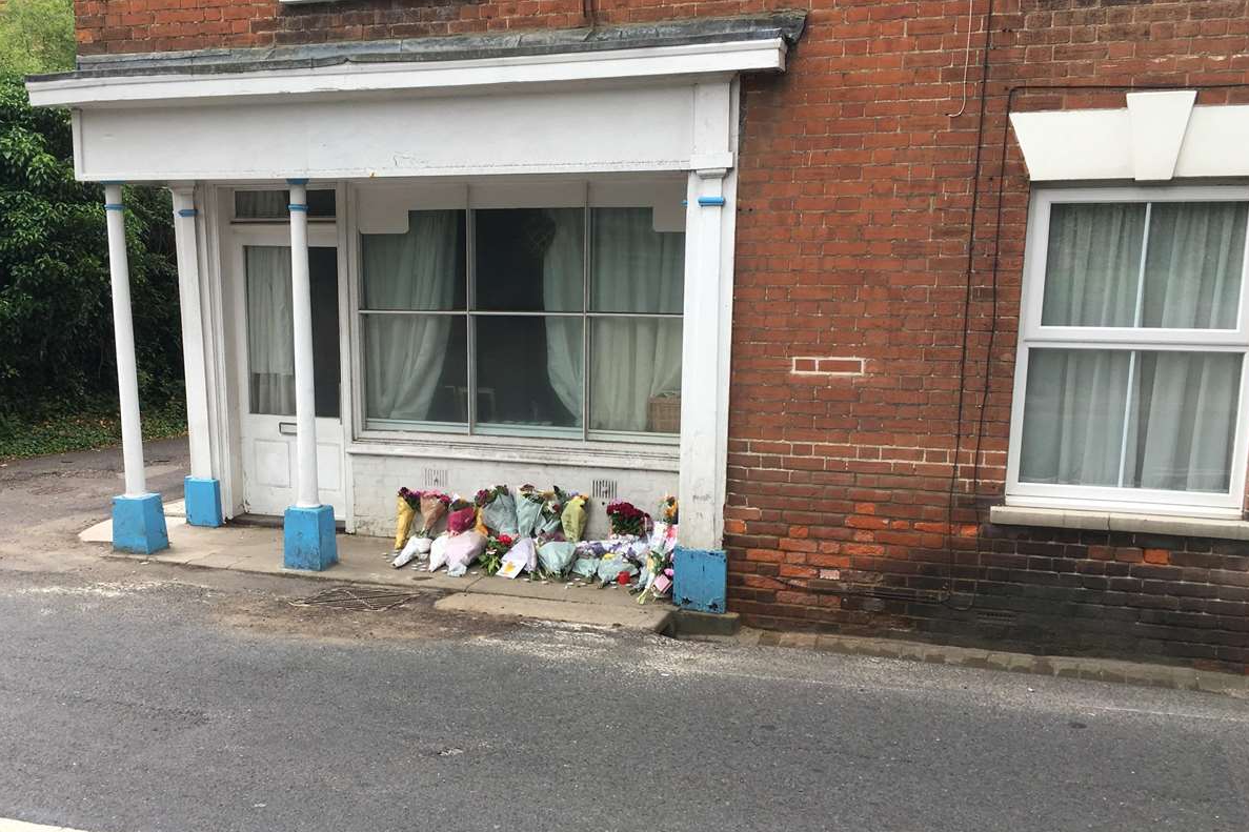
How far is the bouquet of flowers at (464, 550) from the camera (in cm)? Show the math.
Edge pixels: (482, 533), (449, 574)
True size ≈ 40.3 cm
Apparent size = √((482 − 449)² + (574 − 533)²) = 53 px
Focal length ≈ 1160 px
Distance = focal length × true size ÷ apparent size = 1160 × 40.3 ÷ 53 = 882.0 cm
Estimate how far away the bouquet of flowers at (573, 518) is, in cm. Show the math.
Edge pixels: (580, 493), (568, 541)
True size ≈ 37.7 cm
Apparent size = √((580 − 568)² + (541 − 493)²) = 49 px
Distance = focal length × true size ÷ apparent size = 1160 × 37.7 ÷ 49 = 892.5 cm
